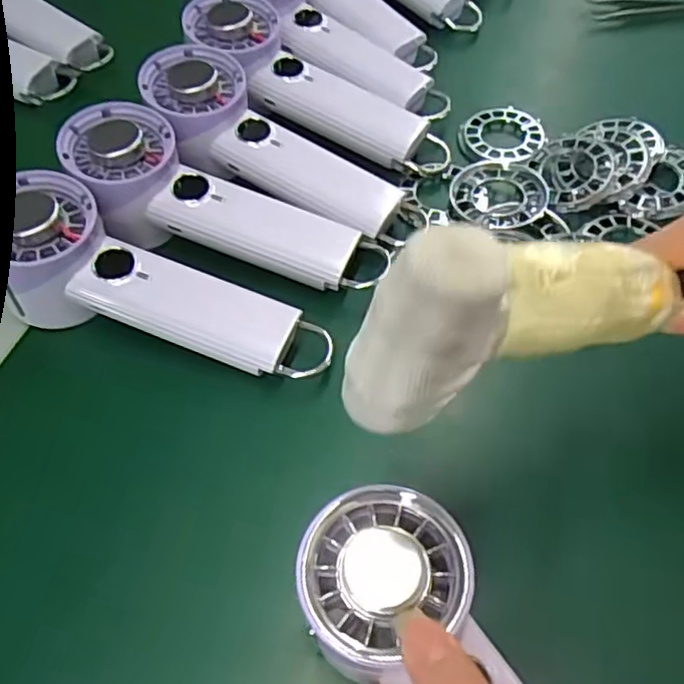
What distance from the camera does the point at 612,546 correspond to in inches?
11.74

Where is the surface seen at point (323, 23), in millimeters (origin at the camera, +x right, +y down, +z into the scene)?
(-13, -228, 465)

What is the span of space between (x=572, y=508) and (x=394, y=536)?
0.112m

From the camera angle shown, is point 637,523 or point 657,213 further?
point 657,213

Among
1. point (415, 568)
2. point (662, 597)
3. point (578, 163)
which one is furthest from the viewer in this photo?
point (578, 163)

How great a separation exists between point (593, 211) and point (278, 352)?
217 mm

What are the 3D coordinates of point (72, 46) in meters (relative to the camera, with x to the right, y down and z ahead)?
(-0.206, -0.226, 0.496)

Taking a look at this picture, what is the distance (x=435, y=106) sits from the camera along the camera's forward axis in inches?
18.05

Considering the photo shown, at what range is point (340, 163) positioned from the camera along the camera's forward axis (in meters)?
0.396

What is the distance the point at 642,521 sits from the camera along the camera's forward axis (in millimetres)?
297

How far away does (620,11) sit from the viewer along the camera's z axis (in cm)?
53.1

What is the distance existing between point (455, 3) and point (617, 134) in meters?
0.185

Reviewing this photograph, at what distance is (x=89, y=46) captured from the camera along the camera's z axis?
506 millimetres

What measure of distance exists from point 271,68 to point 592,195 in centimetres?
22.2

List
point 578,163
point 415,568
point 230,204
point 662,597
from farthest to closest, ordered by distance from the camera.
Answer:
point 578,163 → point 230,204 → point 662,597 → point 415,568

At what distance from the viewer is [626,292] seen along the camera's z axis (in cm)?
20.3

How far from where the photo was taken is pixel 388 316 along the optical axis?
0.566 ft

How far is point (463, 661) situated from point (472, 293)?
0.398 feet

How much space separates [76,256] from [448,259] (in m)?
0.238

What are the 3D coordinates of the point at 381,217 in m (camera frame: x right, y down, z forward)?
(0.023, -0.072, 0.374)

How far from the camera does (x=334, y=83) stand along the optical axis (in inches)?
17.15

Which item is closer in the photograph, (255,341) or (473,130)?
(255,341)

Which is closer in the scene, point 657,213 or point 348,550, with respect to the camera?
point 348,550
